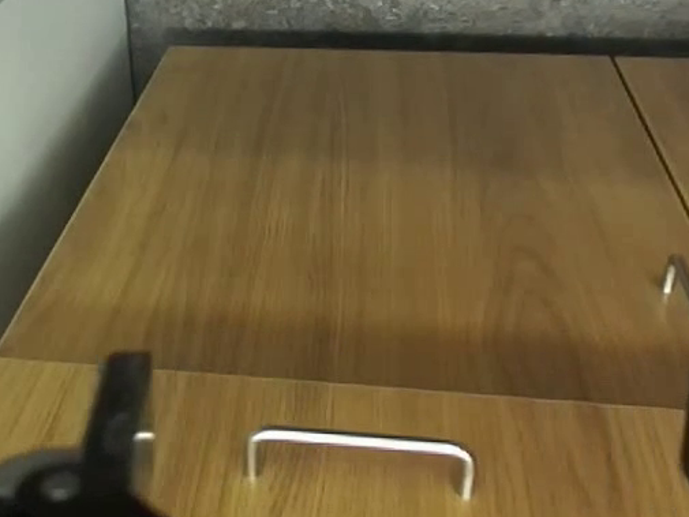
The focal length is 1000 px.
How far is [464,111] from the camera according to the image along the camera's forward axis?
91.5 centimetres

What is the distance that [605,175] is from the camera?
2.650 feet

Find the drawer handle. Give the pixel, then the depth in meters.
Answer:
[360, 439], 0.487 meters

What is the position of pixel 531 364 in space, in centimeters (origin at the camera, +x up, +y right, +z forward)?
(-6.2, 10.7, 60.0)

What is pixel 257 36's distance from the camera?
1.143 metres

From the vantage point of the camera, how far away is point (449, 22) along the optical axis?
112.8cm

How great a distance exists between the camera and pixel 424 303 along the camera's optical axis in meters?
0.649

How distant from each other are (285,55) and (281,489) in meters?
0.642

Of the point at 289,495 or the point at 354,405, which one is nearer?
the point at 289,495

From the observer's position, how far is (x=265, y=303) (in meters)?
0.642

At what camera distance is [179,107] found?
2.993ft

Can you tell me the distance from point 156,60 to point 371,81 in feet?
1.067

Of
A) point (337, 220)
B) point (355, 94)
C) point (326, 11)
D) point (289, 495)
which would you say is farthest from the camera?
point (326, 11)

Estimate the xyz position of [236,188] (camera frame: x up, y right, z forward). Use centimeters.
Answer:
(5.4, -8.5, 77.7)

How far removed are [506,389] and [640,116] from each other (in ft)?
1.374

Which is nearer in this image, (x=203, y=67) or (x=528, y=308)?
(x=528, y=308)

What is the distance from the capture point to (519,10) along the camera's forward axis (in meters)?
1.119

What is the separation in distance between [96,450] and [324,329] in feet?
1.635
